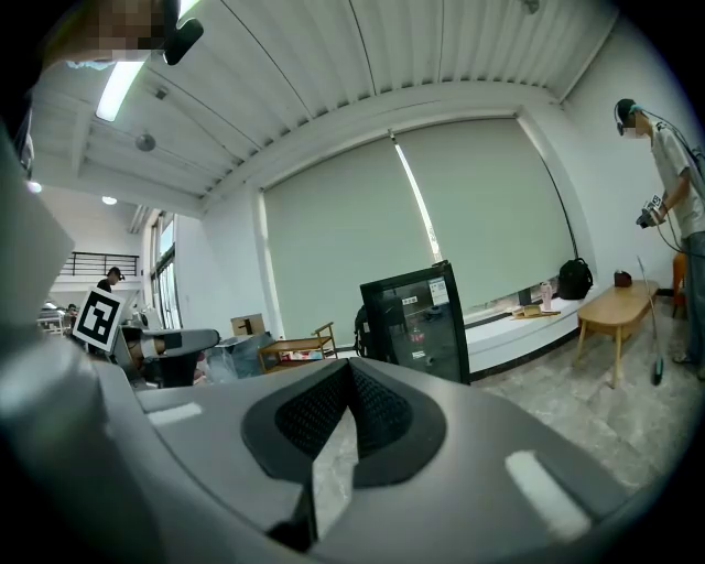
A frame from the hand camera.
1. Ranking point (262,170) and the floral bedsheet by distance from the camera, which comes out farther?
floral bedsheet not found
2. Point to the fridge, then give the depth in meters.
(419,320), 0.63m
